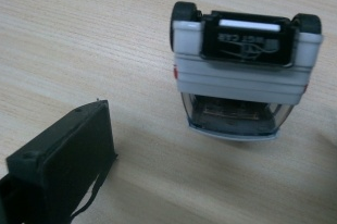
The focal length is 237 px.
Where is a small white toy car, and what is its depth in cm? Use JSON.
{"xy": [243, 70], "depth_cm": 5.9}
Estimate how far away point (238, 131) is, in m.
0.068
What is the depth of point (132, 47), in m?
0.123
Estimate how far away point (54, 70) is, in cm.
11.7
